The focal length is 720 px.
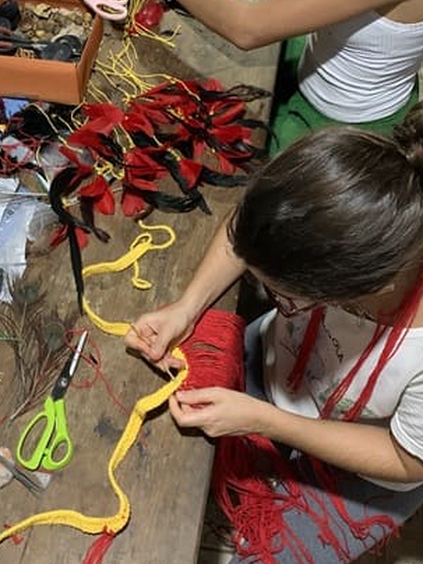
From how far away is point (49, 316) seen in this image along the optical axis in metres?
1.18

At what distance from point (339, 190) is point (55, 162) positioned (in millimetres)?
675

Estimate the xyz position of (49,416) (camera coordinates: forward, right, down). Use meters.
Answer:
(1.07, -0.24, 0.20)

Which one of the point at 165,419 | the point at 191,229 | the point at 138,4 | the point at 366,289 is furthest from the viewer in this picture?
the point at 138,4

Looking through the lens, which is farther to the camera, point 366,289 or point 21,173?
point 21,173

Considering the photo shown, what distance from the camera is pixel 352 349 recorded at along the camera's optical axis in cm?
119

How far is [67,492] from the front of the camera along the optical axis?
1.02 metres

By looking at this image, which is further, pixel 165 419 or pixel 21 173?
pixel 21 173

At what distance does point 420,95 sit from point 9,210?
188 centimetres

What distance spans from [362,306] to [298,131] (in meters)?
0.83

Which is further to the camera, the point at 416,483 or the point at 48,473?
the point at 416,483

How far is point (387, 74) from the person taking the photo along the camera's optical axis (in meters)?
1.63

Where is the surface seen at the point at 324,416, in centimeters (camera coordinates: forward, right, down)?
(130, 20, 24)

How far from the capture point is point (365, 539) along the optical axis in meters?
1.35

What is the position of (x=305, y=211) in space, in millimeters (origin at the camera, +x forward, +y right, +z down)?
(883, 114, -87)

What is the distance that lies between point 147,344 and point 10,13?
0.79 m

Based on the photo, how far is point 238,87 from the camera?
1.49 m

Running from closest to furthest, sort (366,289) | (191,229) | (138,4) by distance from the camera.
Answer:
(366,289), (191,229), (138,4)

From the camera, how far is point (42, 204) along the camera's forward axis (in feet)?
4.27

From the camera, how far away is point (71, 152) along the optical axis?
1336mm

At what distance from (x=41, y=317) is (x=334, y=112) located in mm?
939

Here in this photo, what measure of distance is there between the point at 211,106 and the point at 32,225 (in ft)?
1.45

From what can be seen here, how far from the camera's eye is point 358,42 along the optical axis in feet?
5.08
